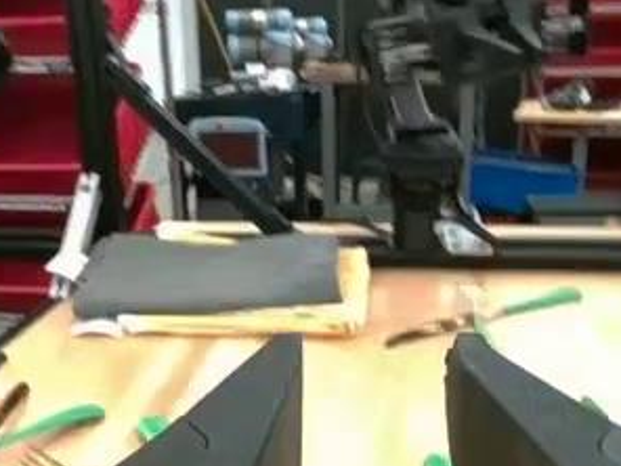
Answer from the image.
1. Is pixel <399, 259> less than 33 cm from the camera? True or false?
False
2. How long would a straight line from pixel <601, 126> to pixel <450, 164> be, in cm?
276.2
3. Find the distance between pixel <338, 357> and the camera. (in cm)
55.8
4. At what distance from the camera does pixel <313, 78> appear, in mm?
2826
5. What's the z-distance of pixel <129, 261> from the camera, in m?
0.706
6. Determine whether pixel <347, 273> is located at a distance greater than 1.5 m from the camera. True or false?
False
